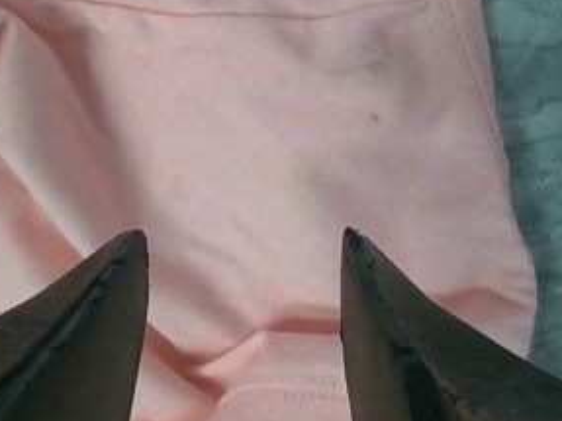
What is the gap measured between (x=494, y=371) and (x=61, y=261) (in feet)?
0.627

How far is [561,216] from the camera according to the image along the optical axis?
20.7 cm

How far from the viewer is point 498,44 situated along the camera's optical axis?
19.3 centimetres

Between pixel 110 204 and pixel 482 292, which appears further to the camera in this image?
pixel 110 204

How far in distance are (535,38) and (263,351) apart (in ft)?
0.386

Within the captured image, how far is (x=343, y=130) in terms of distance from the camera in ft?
0.694

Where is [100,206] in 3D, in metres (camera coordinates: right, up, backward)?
(-0.054, 0.001, -0.231)

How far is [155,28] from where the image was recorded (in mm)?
213

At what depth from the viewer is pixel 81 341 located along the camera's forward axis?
3.93 inches

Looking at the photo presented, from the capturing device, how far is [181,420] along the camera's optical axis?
249 mm

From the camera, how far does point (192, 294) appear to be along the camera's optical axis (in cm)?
24.7

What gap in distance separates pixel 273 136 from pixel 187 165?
0.095 feet

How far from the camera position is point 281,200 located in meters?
0.225

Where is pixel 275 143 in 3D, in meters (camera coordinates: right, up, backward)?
(-0.002, 0.019, -0.219)

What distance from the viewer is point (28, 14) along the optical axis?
21.2 centimetres

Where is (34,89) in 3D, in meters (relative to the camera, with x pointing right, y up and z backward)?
(-0.068, 0.033, -0.208)

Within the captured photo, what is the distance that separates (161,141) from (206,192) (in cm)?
2.0

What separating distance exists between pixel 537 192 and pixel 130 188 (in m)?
0.119

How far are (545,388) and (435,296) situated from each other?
0.143 metres
